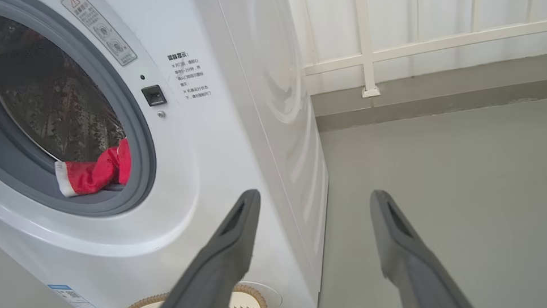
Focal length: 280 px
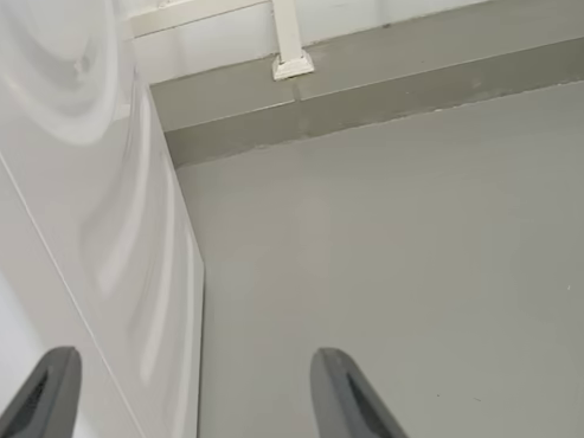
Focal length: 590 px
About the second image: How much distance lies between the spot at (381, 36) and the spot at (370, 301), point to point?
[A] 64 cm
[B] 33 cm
[A]
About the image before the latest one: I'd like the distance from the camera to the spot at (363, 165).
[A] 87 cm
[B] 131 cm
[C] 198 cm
[A]
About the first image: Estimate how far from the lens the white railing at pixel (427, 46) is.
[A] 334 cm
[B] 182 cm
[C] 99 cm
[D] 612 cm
[C]
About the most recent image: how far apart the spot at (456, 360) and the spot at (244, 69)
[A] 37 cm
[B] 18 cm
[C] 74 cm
[C]
